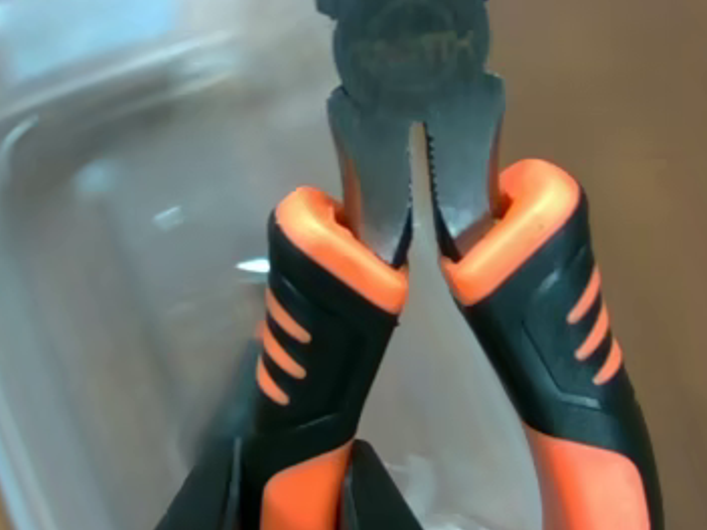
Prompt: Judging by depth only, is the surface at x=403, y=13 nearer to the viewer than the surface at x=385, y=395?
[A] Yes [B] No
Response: [A]

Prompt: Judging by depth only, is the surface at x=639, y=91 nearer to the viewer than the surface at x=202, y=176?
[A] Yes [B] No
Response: [B]

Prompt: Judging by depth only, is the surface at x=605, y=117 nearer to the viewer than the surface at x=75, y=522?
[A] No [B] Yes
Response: [A]

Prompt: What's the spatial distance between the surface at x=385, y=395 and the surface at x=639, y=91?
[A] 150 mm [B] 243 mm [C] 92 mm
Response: [B]

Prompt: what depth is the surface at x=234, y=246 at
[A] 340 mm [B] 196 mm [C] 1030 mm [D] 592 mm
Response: [A]

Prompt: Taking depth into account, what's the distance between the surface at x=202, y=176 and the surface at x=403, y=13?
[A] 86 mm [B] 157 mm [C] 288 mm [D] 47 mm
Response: [C]

